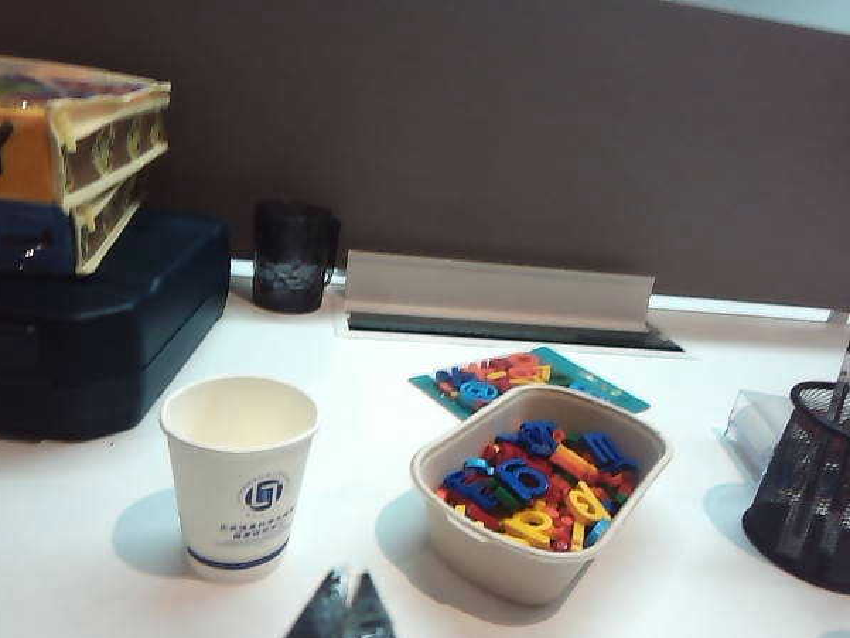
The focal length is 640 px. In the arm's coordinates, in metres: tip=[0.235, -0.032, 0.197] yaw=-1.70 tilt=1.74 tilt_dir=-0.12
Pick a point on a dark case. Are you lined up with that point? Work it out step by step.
Dark case: pixel (74, 333)
Where the gripper would land, going straight down: below the image
Gap right in the image ~ -0.186 m
Gap up in the image ~ 0.288 m
Image right, in the arm's axes = (cos(yaw), sin(yaw)) = (cos(-1.70), sin(-1.70)) = (-0.129, -0.992)
Image up, in the arm's axes = (-sin(yaw), cos(yaw)) = (0.992, -0.129)
Move = gap right * image right + gap up * image up = -0.186 * (-0.129, -0.992) + 0.288 * (0.992, -0.129) = (0.310, 0.147) m
Target = tip + move = (0.235, -0.032) + (0.310, 0.147) = (0.545, 0.115) m
Length of the move = sqrt(0.310**2 + 0.147**2) = 0.343 m
Lined up (within 0.02 m)? 0.343 >= 0.02, so no
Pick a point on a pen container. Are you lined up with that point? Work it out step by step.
Pen container: pixel (808, 488)
Where the gripper would land, going straight down: below the image
Gap right in the image ~ 0.256 m
Gap up in the image ~ 0.256 m
Image right, in the arm's axes = (cos(yaw), sin(yaw)) = (cos(-1.70), sin(-1.70)) = (-0.129, -0.992)
Image up, in the arm's axes = (-sin(yaw), cos(yaw)) = (0.992, -0.129)
Move = gap right * image right + gap up * image up = 0.256 * (-0.129, -0.992) + 0.256 * (0.992, -0.129) = (0.221, -0.287) m
Target = tip + move = (0.235, -0.032) + (0.221, -0.287) = (0.456, -0.319) m
Length of the move = sqrt(0.221**2 + (-0.287)**2) = 0.362 m
Lined up (within 0.02 m)? 0.362 >= 0.02, so no
